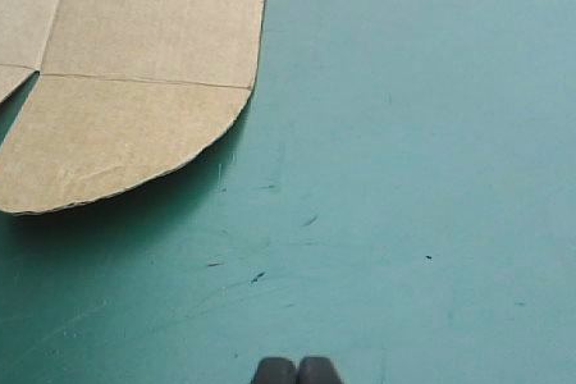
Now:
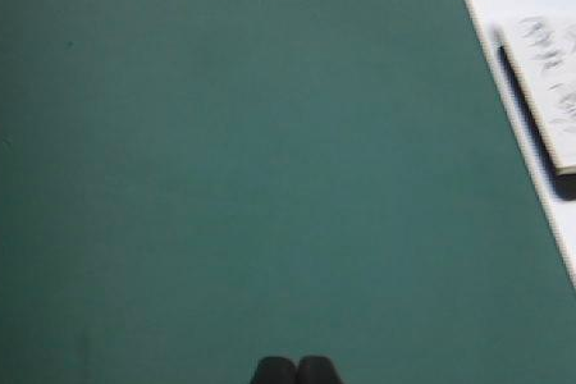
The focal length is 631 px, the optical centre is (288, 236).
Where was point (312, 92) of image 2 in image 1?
out of view
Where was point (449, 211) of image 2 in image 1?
out of view
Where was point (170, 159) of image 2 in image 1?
out of view
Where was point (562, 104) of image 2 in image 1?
out of view
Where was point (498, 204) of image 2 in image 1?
out of view
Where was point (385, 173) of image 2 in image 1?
out of view
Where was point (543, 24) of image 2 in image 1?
out of view
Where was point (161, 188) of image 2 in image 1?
out of view
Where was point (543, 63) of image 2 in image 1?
out of view
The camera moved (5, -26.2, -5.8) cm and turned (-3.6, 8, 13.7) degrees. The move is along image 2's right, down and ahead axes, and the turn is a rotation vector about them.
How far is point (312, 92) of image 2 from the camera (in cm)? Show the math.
Same point in image 1: out of view, so can't triangulate
Depth by eye ≈ 46.5 cm
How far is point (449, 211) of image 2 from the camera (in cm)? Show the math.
Same point in image 1: out of view, so can't triangulate
Depth by eye ≈ 43.2 cm
